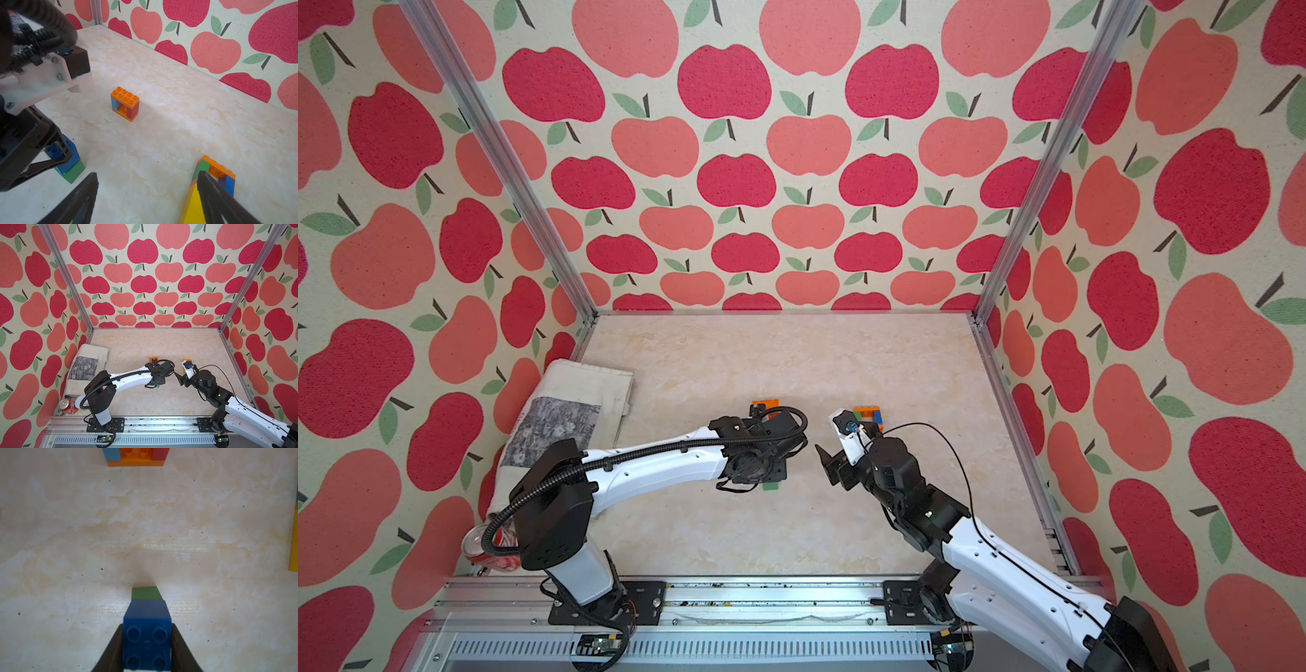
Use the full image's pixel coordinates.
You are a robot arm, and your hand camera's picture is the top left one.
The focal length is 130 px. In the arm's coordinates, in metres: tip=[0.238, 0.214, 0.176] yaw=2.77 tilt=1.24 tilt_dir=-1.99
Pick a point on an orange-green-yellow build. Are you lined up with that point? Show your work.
Orange-green-yellow build: at (193, 199)
Where the gripper would land if lowered straight down: (134, 212)
Offset right in the picture ≈ 0.095 m
Offset up in the picture ≈ 0.015 m
Picture right, in the arm's axes = (cos(yaw), sin(yaw)) = (cos(2.77), sin(2.77)) = (-0.932, 0.363)
Picture up, in the arm's axes = (-sin(yaw), cos(yaw)) = (-0.363, -0.932)
Move = offset right × picture right + offset up × picture up = 0.095 × (-0.932, 0.363) + 0.015 × (-0.363, -0.932) = (-0.094, 0.021) m
Target = tip + move = (0.238, 0.214) + (-0.094, 0.021) = (0.144, 0.235) m
Length of the move = √((-0.094)² + 0.021²) = 0.096 m
Lined up (within 0.02 m)? 0.096 ≥ 0.02, so no
